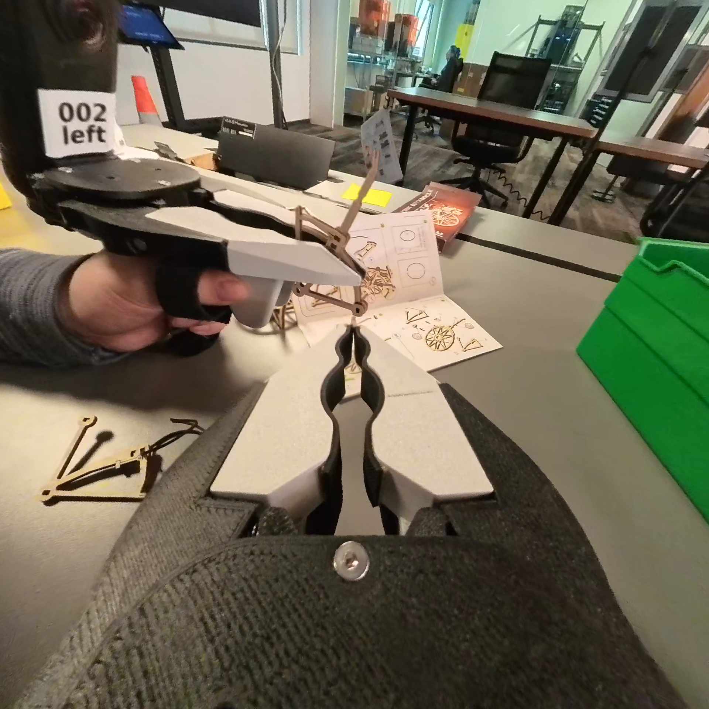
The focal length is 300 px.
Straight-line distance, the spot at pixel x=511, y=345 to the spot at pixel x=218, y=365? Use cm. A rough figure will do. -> approx 25 centimeters
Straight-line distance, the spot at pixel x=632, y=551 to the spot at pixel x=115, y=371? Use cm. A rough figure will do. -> approx 33 centimeters
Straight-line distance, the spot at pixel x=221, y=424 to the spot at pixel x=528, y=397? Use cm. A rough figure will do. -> approx 23 centimeters
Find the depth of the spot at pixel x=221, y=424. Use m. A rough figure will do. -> I'd say 0.08 meters.
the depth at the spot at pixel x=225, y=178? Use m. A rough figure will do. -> That's 0.50 meters.
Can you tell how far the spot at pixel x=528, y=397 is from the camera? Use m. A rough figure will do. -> It's 0.23 meters away.
